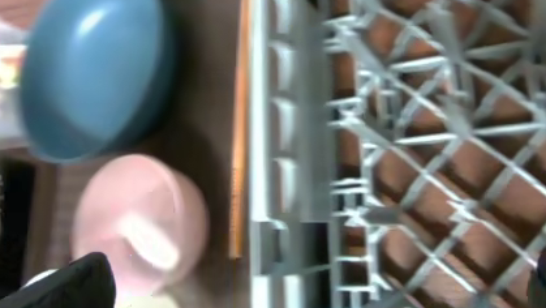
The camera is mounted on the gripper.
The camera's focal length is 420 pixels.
From the lens, the surface at 228,51 is about 39.8 centimetres away.
The z-distance from the camera to the surface at 218,155 is 38.6 centimetres.
The photo places the surface at 130,202 at a depth of 39.8 centimetres.
From where the picture was taken, the surface at 494,283 is about 25.3 centimetres away.
